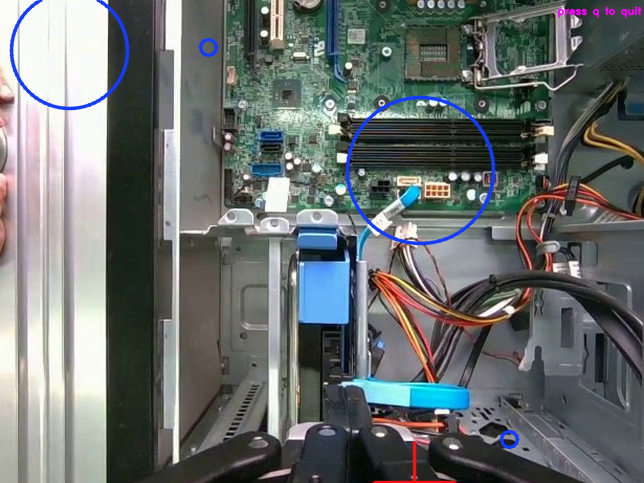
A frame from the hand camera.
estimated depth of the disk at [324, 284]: 17 cm
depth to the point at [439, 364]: 27 cm
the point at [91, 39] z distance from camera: 34 cm
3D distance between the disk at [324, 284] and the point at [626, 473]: 21 cm
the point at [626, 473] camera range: 23 cm
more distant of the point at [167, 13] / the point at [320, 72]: the point at [320, 72]
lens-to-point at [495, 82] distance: 31 cm
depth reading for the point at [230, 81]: 32 cm
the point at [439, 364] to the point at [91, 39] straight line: 37 cm
